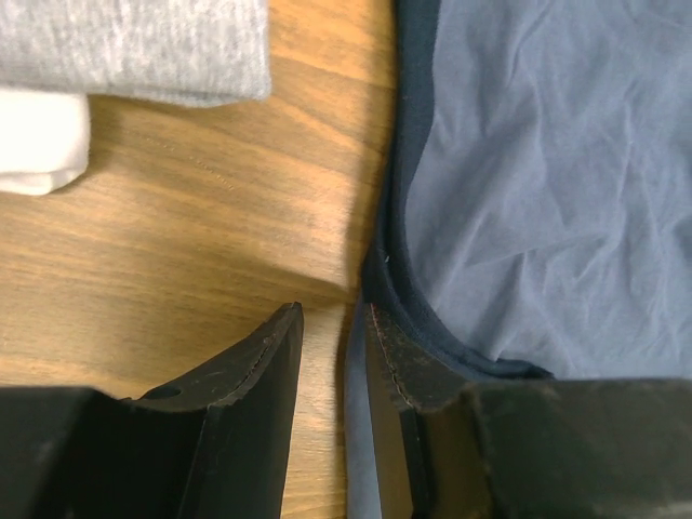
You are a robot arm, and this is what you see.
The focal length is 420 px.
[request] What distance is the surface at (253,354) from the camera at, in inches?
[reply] 3.8 in.
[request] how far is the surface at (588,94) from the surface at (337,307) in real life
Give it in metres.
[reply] 0.140 m.
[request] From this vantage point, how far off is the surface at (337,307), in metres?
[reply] 0.158 m.
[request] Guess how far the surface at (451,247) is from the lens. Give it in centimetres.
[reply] 16.7 cm.
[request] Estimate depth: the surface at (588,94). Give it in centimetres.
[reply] 17.8 cm.
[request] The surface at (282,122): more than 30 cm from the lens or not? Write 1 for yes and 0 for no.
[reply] 0
